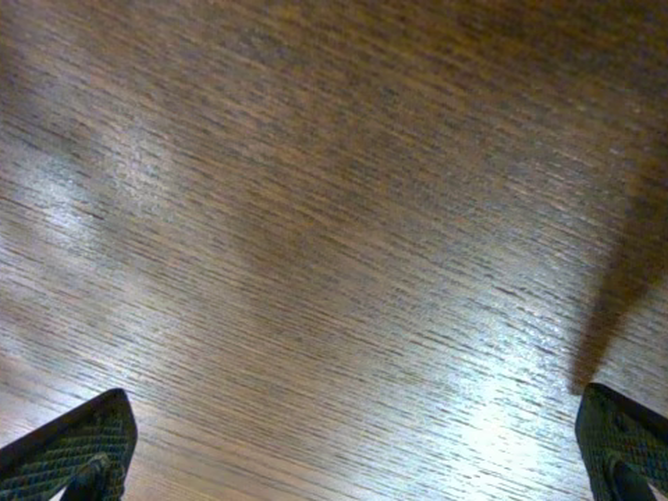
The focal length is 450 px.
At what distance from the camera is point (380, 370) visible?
0.353ft

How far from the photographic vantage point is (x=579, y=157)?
0.071 m

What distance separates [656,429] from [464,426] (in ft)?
0.160

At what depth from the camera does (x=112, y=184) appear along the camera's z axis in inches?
3.80

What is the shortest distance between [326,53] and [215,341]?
0.247ft

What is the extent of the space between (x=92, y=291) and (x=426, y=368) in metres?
0.084

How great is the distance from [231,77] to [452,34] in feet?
0.122

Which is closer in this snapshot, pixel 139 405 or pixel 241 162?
pixel 241 162

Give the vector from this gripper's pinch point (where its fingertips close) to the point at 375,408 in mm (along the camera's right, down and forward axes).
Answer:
(6, 7, 20)

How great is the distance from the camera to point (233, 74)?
78 mm

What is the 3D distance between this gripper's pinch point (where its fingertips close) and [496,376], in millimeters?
33

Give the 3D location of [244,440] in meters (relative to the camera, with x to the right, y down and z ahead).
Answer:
(-0.027, 0.057, 0.136)

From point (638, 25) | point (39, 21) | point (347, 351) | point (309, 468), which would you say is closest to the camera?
point (638, 25)

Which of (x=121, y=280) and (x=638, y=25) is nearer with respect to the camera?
(x=638, y=25)

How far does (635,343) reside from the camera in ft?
0.285

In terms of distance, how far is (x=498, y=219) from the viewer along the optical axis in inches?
3.15

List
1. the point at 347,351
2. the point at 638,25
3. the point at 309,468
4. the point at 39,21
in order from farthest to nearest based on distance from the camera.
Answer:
the point at 309,468 → the point at 347,351 → the point at 39,21 → the point at 638,25

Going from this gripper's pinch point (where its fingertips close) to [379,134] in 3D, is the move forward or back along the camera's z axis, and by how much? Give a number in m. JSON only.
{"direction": "back", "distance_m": 0.018}

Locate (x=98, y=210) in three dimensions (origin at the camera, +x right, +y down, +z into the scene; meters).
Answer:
(-0.051, -0.009, 0.101)

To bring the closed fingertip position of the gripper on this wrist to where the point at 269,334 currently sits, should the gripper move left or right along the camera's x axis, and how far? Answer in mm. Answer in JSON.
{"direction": "left", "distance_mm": 20}

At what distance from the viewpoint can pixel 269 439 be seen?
13.3 centimetres

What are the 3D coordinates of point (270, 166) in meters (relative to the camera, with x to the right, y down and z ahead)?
(-0.012, -0.016, 0.085)

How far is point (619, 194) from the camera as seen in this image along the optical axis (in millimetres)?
73

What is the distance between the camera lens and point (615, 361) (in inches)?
3.55

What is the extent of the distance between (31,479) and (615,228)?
101 mm

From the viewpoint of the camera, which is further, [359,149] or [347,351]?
[347,351]

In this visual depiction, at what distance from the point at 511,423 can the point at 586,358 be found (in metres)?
0.027
